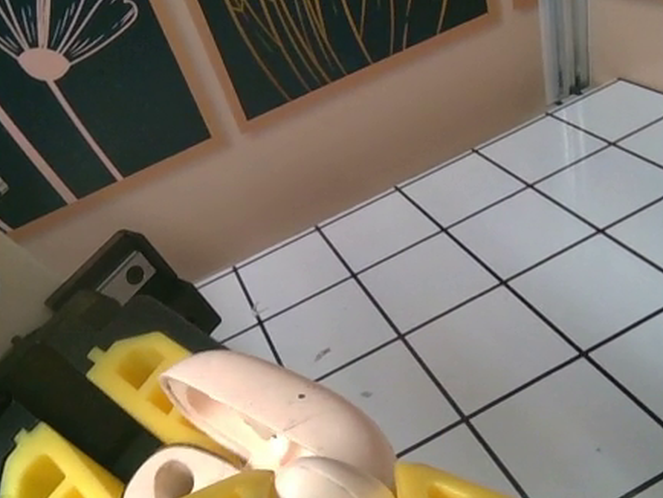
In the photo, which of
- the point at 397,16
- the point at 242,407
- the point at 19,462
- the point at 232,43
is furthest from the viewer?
the point at 397,16

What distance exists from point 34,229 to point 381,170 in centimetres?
40.3

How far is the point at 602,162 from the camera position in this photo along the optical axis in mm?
607

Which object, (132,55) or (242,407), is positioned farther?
(132,55)

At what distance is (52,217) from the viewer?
0.636 m

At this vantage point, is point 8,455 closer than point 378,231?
Yes

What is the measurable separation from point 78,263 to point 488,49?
21.19 inches

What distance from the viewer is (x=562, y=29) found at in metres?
0.739

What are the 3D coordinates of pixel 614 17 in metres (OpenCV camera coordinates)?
(0.317, -0.259, 0.691)

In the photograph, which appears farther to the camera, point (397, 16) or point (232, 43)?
point (397, 16)

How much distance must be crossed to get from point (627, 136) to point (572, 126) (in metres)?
0.063

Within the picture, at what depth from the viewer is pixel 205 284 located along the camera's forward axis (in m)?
0.647

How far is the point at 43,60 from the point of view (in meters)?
0.566

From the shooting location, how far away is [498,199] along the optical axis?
0.610 meters

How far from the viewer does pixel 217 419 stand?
0.117 meters

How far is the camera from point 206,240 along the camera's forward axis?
712 millimetres

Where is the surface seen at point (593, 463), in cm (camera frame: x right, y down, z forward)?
(16.4, 13.4, 37.2)

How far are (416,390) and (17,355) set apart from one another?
343 millimetres

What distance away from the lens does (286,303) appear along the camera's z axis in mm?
580

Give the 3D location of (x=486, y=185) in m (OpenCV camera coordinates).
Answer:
(0.161, -0.065, 0.635)

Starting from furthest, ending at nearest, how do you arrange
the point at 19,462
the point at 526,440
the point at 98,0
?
1. the point at 98,0
2. the point at 526,440
3. the point at 19,462

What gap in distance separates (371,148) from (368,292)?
0.241m

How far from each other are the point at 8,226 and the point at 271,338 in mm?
311
